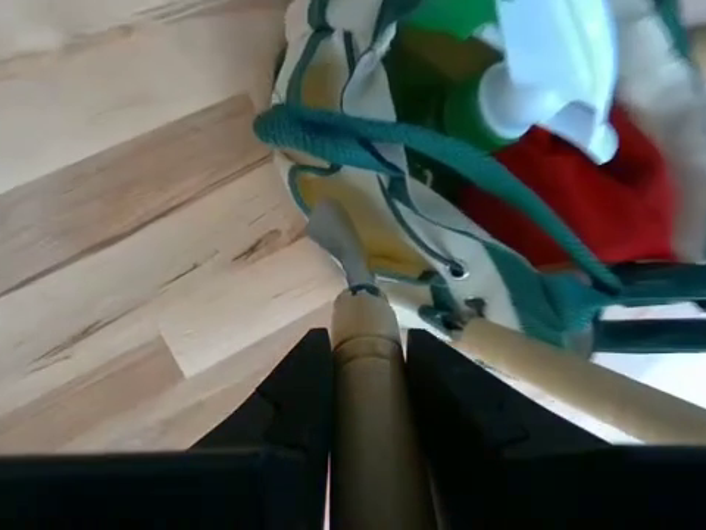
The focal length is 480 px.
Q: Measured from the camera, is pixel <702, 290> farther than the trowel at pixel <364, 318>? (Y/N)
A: Y
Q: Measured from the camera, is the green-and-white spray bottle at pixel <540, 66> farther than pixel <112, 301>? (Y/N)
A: N
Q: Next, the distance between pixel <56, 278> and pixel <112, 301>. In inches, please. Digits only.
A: 1.1
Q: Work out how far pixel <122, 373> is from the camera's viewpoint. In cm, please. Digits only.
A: 25.9
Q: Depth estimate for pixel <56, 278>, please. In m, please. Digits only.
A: 0.236
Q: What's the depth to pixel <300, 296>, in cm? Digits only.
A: 29.3
